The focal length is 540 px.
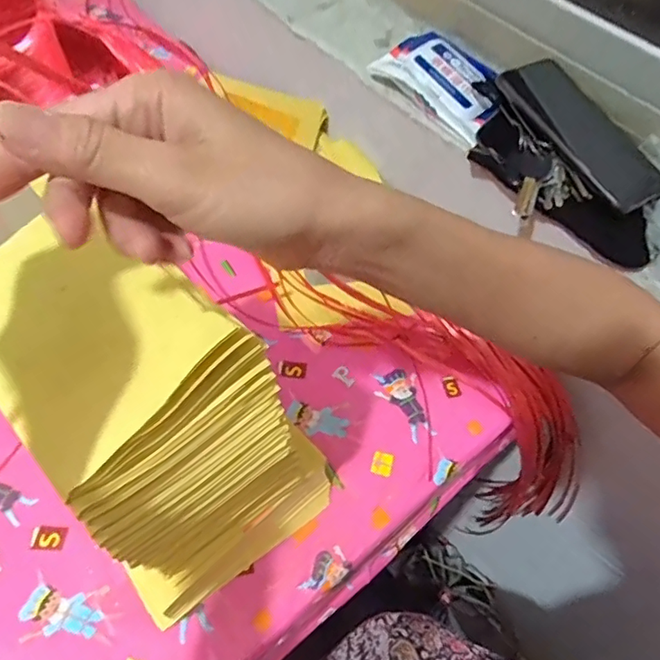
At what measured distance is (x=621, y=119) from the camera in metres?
0.497

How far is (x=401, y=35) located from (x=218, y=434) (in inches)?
21.70

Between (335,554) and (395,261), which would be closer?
(395,261)

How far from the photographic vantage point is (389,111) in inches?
23.25

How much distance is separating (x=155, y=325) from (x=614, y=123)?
0.457 meters

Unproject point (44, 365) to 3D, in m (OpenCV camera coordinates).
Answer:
(-0.149, 0.019, 0.282)

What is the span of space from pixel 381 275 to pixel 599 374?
0.538 ft

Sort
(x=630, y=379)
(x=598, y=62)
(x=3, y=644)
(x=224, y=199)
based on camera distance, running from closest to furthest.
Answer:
(x=224, y=199) → (x=630, y=379) → (x=3, y=644) → (x=598, y=62)

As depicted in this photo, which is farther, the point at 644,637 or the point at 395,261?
the point at 644,637

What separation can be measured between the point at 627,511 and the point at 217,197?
62.5cm

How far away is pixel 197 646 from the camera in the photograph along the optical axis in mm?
403

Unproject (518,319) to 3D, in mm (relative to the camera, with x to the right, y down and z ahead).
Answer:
(98, -5, 281)

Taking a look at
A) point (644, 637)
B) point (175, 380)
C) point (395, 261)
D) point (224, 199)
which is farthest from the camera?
point (644, 637)

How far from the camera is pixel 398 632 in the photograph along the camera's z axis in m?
0.549

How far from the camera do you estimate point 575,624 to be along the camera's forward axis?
2.712ft

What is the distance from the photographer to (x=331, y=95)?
655 millimetres

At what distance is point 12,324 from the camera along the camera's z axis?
29.1cm

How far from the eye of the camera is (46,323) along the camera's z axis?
29.4 cm

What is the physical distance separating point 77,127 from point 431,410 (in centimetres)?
41.2

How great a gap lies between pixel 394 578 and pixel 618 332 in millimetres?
792

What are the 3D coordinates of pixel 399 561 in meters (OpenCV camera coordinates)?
(0.129, 0.428, 1.004)

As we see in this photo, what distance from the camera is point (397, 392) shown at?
528 millimetres
